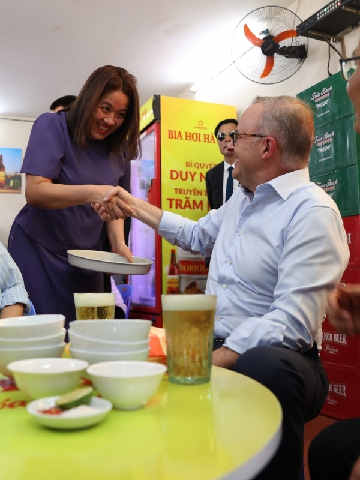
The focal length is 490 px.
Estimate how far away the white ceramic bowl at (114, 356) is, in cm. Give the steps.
Edge pixels: (70, 355), (148, 354)
Actual span ≈ 12.5 cm
Span in pixels = √((148 - 70)² + (355 - 354)²) = 78 px
Distance from the camera = focal length × actual span / span in pixels = 490 × 12.5 / 78 = 78.5 cm
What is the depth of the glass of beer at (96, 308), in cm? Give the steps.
Edge pixels: (75, 306), (115, 306)
Actual span ≈ 9.5 cm
Span in pixels = 115 - 75 = 40 px
Distance from the camera = focal length × actual span / span in pixels = 490 × 9.5 / 40 = 116.4 cm
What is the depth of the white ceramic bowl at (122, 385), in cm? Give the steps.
Edge pixels: (86, 371), (166, 371)
Actual span ≈ 11.2 cm
Span in pixels = 166 - 86 = 80 px
Distance from the camera = focal length × actual span / span in pixels = 490 × 11.2 / 80 = 68.6 cm
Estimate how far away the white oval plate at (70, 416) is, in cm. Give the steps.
Edge pixels: (26, 407), (112, 407)
Actual span ≈ 10.6 cm
Span in pixels = 112 - 26 = 86 px
Distance from the camera = focal length × actual span / span in pixels = 490 × 10.6 / 86 = 60.4 cm
